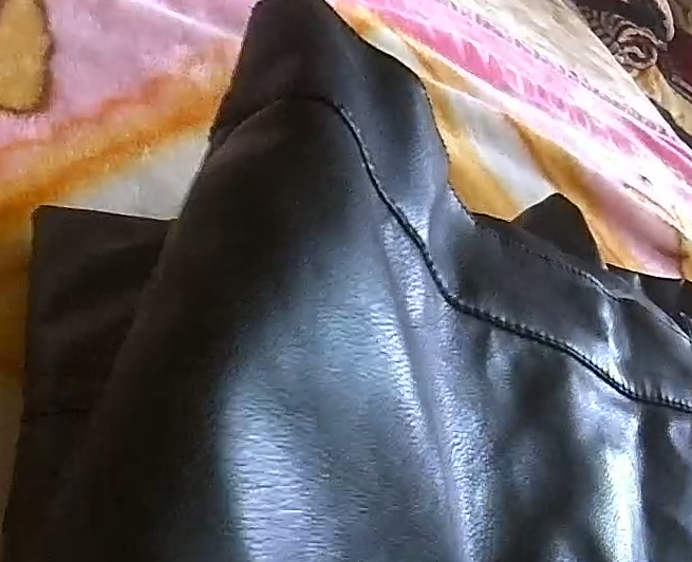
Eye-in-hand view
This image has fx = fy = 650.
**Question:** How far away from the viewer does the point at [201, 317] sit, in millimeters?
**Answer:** approx. 96 mm

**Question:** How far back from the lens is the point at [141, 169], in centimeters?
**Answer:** approx. 19.9 cm

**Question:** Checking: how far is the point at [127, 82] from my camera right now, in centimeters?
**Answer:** approx. 22.9 cm

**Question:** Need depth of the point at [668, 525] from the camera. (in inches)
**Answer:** approx. 6.3 in

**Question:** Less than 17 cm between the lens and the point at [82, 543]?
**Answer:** yep

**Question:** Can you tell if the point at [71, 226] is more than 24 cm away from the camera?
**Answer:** nope

